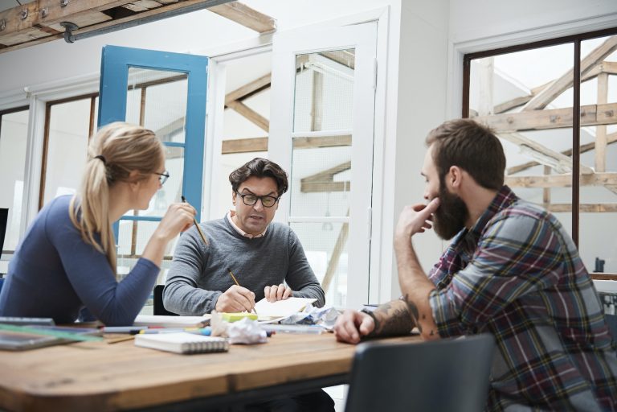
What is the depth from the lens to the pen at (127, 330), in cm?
159.8
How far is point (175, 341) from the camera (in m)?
1.355
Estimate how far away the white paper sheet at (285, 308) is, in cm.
218.0
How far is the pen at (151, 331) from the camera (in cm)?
165.2
